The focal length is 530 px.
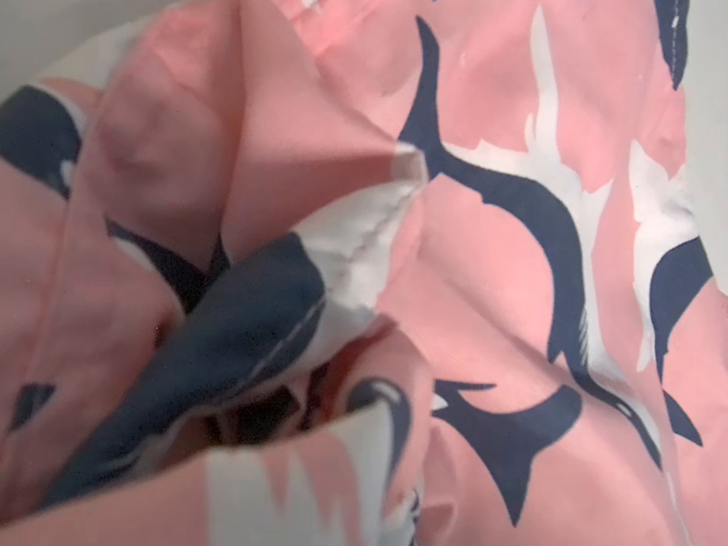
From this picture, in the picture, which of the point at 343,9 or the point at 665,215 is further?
the point at 665,215

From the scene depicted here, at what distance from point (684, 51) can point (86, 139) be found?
0.956 feet

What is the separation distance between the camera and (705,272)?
0.320 meters

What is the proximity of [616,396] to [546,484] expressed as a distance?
60 mm

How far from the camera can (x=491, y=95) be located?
0.525 feet

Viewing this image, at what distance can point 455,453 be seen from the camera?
0.447 feet

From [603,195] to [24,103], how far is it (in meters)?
0.195

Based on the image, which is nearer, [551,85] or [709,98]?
[551,85]

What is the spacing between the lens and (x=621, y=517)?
0.546 ft

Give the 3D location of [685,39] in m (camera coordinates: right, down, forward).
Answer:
(0.152, -0.107, 0.282)

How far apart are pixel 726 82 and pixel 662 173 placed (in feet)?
0.447

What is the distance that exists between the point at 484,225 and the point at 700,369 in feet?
0.731

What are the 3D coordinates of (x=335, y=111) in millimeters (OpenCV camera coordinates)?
(-6, -27, 95)

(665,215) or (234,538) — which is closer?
(234,538)

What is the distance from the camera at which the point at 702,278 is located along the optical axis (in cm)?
31.5

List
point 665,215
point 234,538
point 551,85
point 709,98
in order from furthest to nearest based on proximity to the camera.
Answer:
point 709,98, point 665,215, point 551,85, point 234,538

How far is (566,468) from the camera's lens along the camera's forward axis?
0.162 m

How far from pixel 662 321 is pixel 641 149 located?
8.0cm

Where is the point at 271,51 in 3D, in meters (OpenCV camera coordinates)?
(-0.018, -0.039, 0.096)

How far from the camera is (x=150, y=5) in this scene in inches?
3.75

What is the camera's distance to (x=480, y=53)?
0.509 feet

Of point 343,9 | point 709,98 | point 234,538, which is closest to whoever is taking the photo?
point 234,538

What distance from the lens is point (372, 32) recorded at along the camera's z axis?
0.409ft
